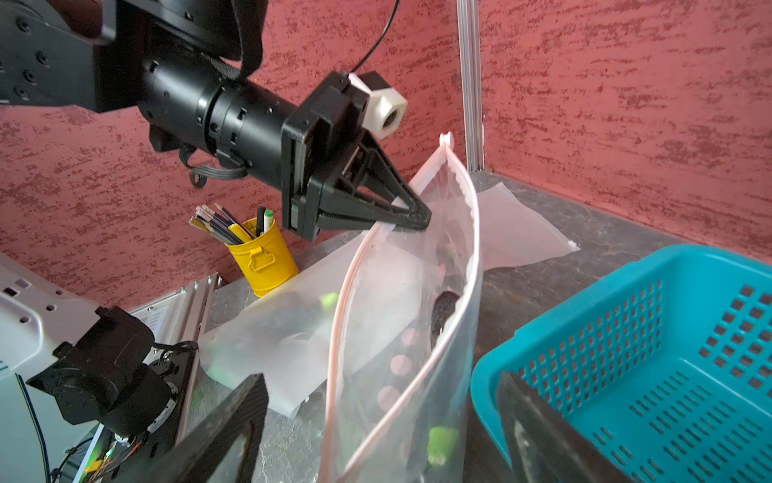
Which way is the yellow pencil cup located at (259,259), left or right of the gripper jaws?
=> Left.
how far is the hand from the teal perforated basket located at (626,359) at the finger tips
=> 0.293 meters in a straight line.
How far does the hand have to reach forward to get level with the yellow pencil cup located at (259,259)?
=> About 0.339 meters along the axis.
